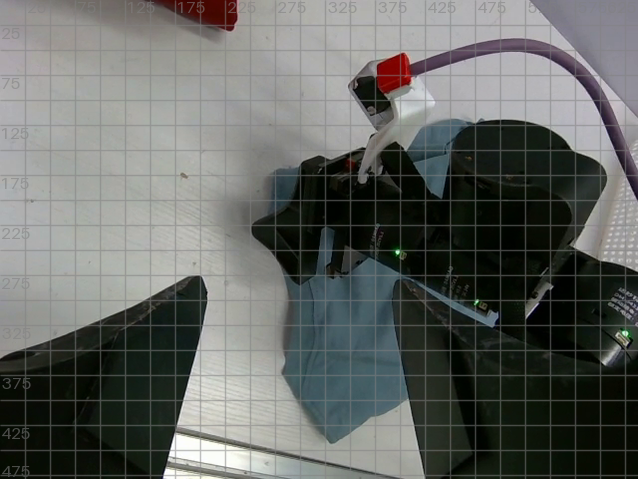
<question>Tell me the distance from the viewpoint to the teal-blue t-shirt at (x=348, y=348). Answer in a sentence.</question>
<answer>The image puts the teal-blue t-shirt at (x=348, y=348) at a depth of 420 mm.</answer>
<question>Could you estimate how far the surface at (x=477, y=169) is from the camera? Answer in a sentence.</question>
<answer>Relative to the camera, the surface at (x=477, y=169) sits at a depth of 186 mm.</answer>
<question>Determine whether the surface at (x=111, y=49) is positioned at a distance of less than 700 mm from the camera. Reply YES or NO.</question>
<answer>YES</answer>
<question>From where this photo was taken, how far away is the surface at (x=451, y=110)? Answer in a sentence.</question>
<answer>The surface at (x=451, y=110) has a depth from the camera of 504 mm.</answer>
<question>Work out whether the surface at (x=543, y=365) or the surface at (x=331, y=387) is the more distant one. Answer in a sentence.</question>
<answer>Checking the surface at (x=543, y=365) against the surface at (x=331, y=387), the farther from the camera turns out to be the surface at (x=331, y=387).</answer>
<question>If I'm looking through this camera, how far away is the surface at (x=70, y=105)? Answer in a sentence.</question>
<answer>The depth of the surface at (x=70, y=105) is 316 mm.</answer>
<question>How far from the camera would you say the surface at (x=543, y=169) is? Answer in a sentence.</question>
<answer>From the lens, the surface at (x=543, y=169) is about 179 mm away.</answer>
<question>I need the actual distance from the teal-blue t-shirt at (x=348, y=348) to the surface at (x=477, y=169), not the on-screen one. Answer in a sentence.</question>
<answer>The real-world distance between the teal-blue t-shirt at (x=348, y=348) and the surface at (x=477, y=169) is approximately 280 mm.</answer>
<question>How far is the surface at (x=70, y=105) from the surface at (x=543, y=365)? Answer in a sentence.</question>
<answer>The actual distance between the surface at (x=70, y=105) and the surface at (x=543, y=365) is close to 370 mm.</answer>
